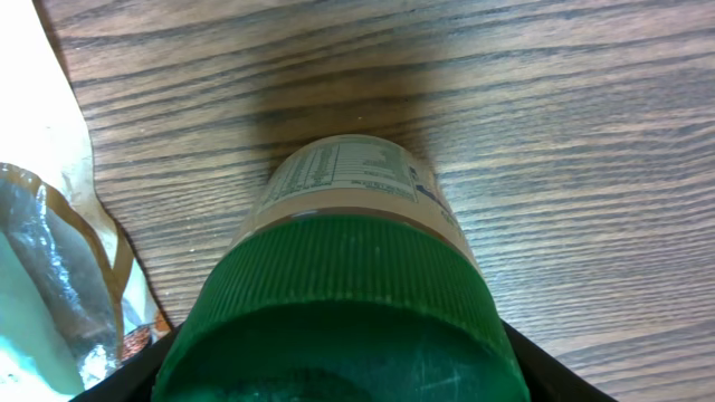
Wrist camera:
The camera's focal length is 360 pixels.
**Question:** Estimate the camera's range to the surface at <559, 308>.
**Answer:** 154 mm.

**Question:** From the surface at <95, 374>, how far is the surface at <341, 104>?
**Answer:** 145 mm.

**Question:** Guess how far the surface at <95, 374> is from the lens.
**Answer:** 144 mm.

